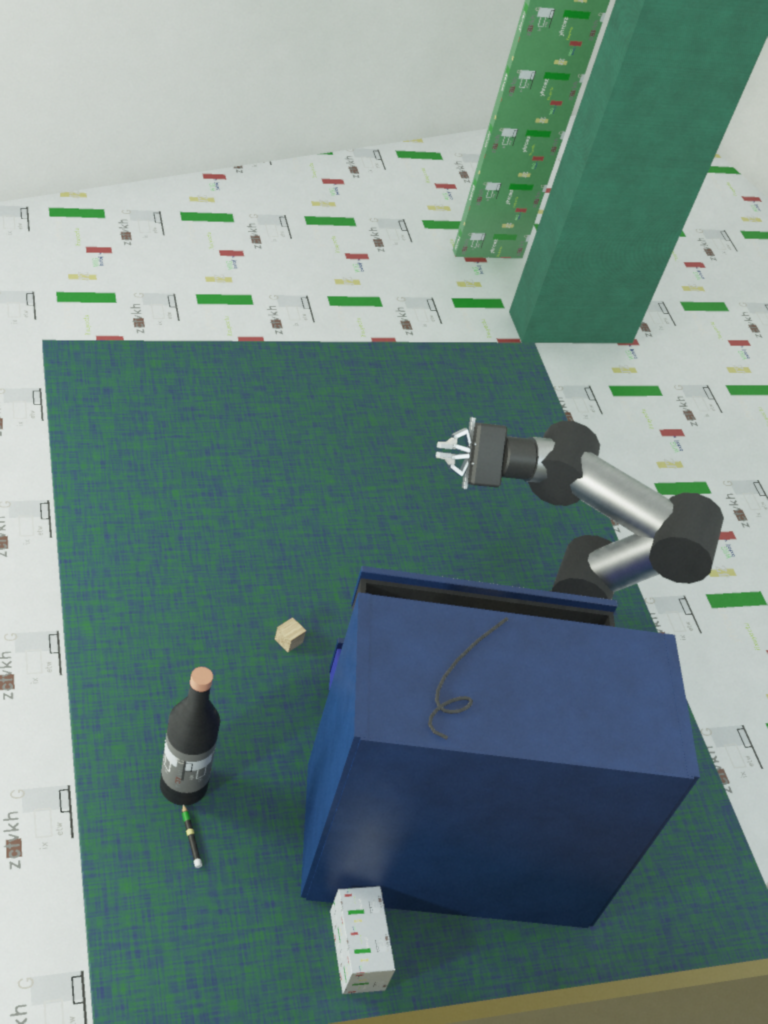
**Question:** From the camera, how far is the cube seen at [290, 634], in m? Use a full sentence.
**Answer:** Judging by eye, the cube seen at [290, 634] is 2.28 m from the camera.

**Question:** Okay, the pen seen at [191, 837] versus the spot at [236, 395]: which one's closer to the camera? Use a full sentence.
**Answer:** From the camera's viewpoint, the closer of the pen seen at [191, 837] and the spot at [236, 395] is the pen seen at [191, 837].

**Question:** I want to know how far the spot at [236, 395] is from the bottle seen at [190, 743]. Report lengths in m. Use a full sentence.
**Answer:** A string stretched from the spot at [236, 395] to the bottle seen at [190, 743] would measure 0.97 m.

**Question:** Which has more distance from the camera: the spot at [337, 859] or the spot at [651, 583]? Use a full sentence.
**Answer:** Of the pair the spot at [651, 583] and the spot at [337, 859], the one farther out is the spot at [651, 583].

